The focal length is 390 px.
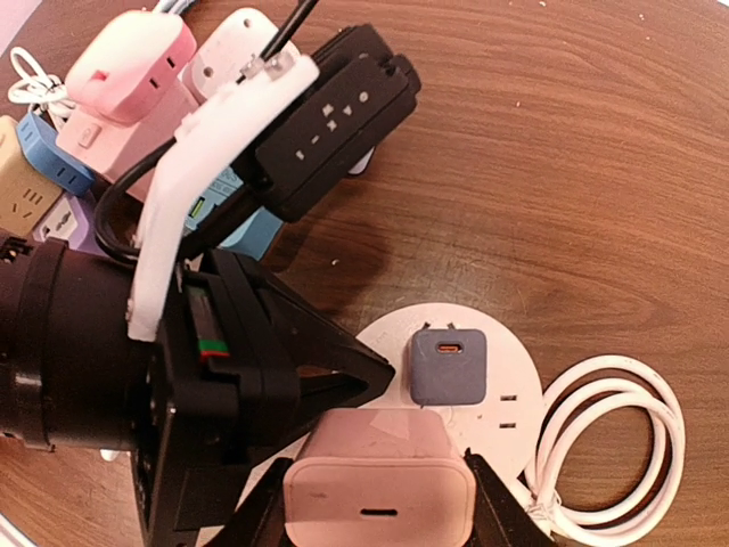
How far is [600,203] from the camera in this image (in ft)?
0.690

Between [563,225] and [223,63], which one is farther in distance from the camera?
[563,225]

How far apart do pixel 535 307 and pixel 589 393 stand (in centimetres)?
5.7

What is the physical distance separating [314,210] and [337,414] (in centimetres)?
14.5

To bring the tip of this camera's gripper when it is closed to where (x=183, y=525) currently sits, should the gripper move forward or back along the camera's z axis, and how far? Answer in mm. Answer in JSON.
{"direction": "back", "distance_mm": 18}

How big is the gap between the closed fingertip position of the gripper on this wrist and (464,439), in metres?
0.078

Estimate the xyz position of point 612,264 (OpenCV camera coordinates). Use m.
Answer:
(0.145, -0.004, 0.200)

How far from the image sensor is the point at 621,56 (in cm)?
24.1

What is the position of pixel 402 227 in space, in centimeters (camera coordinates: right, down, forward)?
(1.8, -2.5, 21.6)

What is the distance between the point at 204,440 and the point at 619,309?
21.9 cm

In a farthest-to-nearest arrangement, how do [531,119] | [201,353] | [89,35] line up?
[89,35] > [531,119] > [201,353]

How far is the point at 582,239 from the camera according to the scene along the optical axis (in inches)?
8.09

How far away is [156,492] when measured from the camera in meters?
0.066

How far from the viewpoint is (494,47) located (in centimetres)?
24.8

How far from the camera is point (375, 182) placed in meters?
0.225

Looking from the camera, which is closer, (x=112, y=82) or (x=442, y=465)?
(x=442, y=465)

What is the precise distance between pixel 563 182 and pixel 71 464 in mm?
383

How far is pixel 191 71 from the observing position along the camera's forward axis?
16.3 centimetres

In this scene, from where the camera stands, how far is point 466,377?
13.2 cm

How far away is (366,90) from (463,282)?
0.141 m

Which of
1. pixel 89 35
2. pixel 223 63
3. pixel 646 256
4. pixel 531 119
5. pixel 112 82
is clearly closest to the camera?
pixel 112 82

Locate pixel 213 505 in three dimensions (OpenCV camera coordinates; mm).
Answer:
(-38, 57, 77)

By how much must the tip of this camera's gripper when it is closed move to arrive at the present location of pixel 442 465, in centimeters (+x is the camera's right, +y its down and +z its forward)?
(1.3, -1.4, -1.9)

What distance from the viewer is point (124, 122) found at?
0.141 m

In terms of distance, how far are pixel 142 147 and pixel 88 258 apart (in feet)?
0.299

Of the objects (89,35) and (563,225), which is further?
(89,35)

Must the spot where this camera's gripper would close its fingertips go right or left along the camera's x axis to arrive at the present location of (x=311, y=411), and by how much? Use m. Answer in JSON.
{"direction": "left", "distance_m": 0.023}
